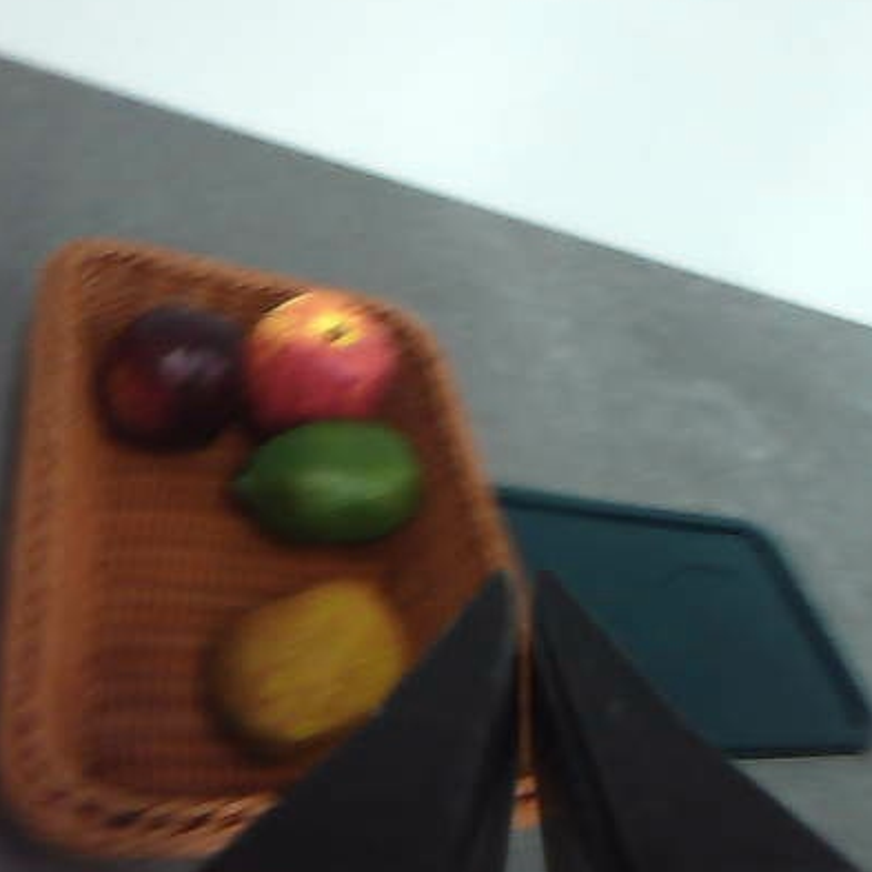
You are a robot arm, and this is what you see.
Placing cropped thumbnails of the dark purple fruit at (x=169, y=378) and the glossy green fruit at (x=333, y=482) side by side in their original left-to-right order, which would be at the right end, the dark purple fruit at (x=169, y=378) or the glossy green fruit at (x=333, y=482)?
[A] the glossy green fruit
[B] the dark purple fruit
A
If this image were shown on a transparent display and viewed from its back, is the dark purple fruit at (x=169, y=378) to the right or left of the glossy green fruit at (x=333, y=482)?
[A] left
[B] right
B
